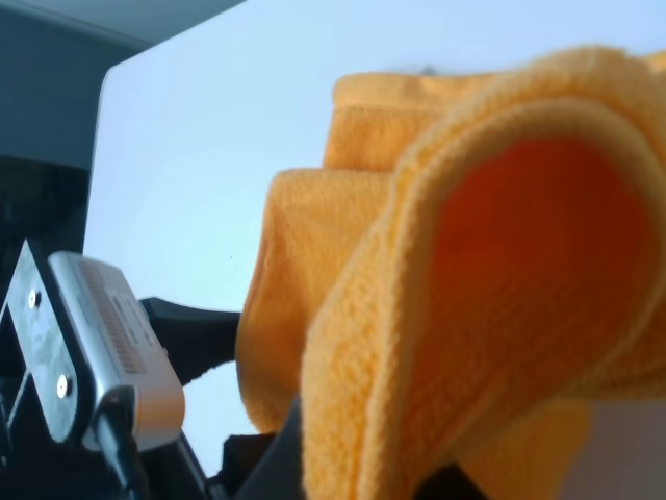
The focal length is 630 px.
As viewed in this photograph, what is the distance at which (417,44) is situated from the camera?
0.284m
